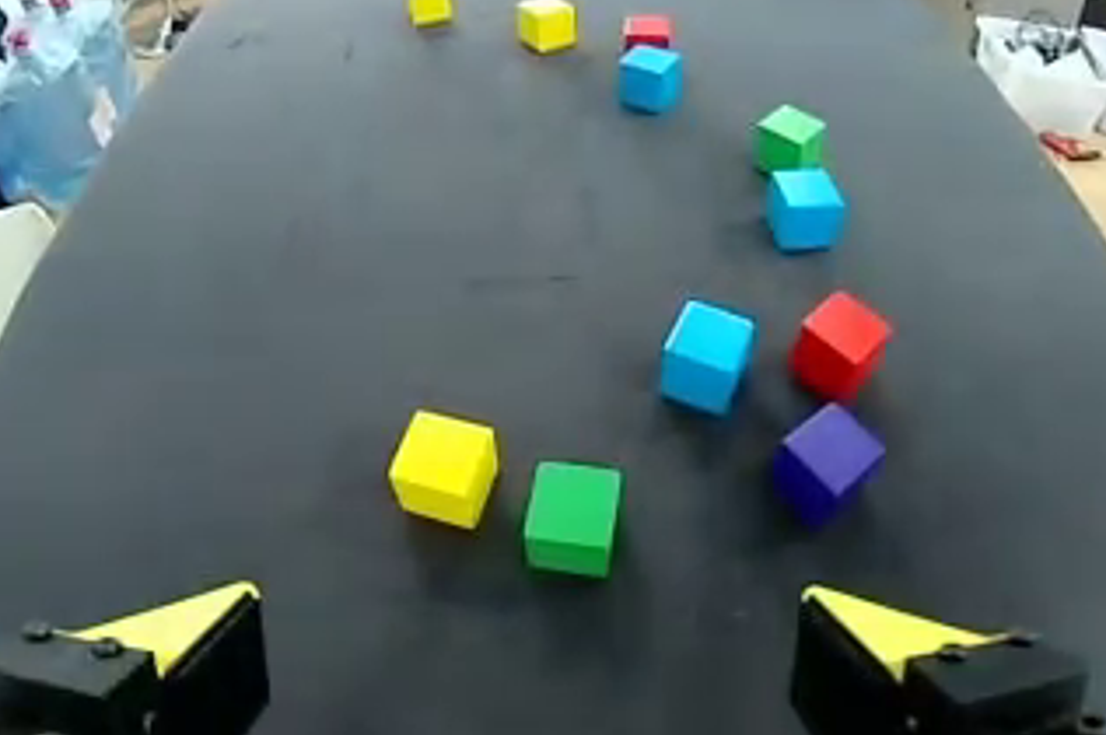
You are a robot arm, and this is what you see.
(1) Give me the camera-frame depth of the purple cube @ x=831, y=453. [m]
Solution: 0.253
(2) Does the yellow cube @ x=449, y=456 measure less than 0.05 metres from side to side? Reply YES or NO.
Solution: YES.
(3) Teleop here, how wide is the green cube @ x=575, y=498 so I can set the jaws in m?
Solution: 0.030
